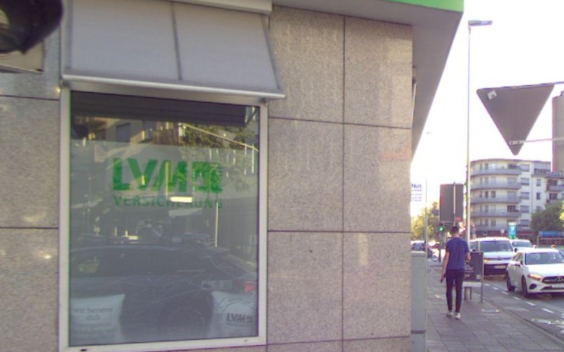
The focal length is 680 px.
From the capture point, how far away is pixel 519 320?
12.3 metres

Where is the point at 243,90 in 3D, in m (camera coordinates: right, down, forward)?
(-0.24, -0.56, 4.76)

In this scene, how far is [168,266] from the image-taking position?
519 centimetres

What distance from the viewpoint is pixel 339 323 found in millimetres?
5493

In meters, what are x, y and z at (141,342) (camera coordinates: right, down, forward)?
(-1.02, 1.18, 5.08)

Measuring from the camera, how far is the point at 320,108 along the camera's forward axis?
219 inches

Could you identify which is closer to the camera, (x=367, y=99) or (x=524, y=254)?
(x=367, y=99)

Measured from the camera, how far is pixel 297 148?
18.0 ft

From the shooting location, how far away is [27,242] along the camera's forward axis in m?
4.93

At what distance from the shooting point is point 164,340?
511 cm

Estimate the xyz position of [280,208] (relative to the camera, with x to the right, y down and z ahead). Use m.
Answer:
(0.00, 0.25, 5.43)

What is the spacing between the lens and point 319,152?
5.55 meters

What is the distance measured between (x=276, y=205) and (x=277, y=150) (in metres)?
0.42

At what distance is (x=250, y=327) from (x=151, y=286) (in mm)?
821

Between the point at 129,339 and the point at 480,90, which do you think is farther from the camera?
the point at 480,90

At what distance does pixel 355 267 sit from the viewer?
554 centimetres

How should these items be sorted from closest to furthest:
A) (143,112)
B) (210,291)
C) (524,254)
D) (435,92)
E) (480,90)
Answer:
(210,291)
(480,90)
(435,92)
(143,112)
(524,254)

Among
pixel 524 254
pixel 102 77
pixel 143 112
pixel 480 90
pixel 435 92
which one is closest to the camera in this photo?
pixel 102 77

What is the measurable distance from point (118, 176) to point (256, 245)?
1122 mm

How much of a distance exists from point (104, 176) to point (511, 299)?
14.8 m

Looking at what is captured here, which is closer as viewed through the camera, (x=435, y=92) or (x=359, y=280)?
(x=359, y=280)

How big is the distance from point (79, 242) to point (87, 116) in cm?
574

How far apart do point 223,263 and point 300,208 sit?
2.40 feet
